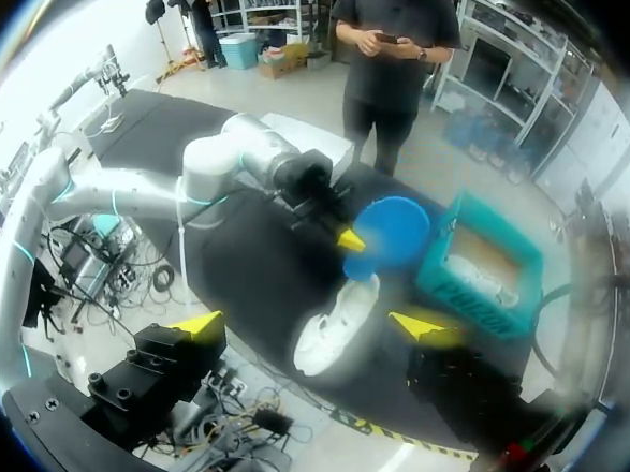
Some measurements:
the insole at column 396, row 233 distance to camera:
26.2 centimetres
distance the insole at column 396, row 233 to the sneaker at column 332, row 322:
28.0 centimetres
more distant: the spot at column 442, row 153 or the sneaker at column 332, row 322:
The spot at column 442, row 153
